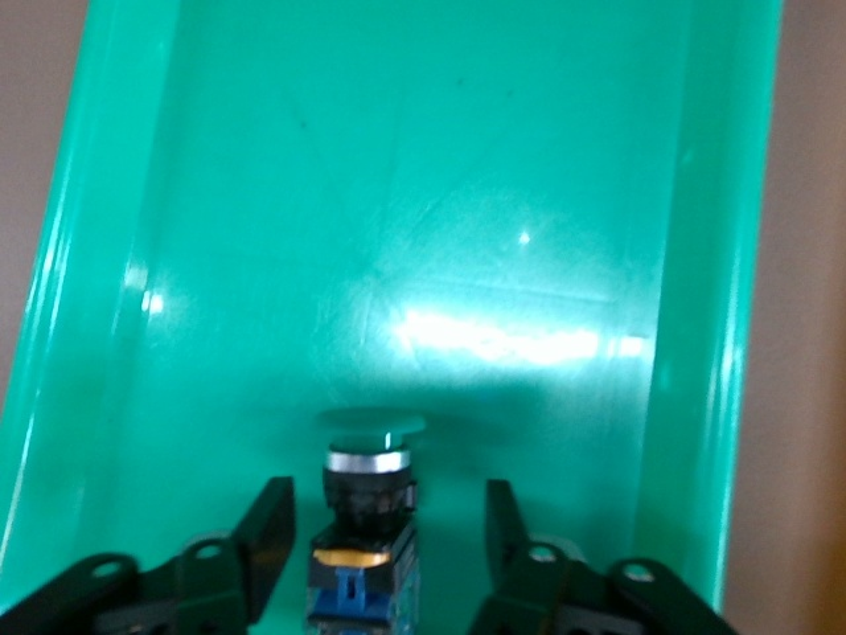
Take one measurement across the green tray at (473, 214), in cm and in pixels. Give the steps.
True span ≈ 25.1 cm
Edge pixels: (25, 317), (748, 317)
Apparent span = 748 - 25 = 723 px
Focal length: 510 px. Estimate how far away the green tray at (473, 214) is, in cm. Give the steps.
Distance = focal length × true span / apparent span = 510 × 25.1 / 723 = 17.7 cm
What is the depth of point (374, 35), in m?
0.209
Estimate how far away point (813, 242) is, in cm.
17.9
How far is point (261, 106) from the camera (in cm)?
21.2
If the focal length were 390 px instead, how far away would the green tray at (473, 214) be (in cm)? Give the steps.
Distance = focal length × true span / apparent span = 390 × 25.1 / 723 = 13.5 cm
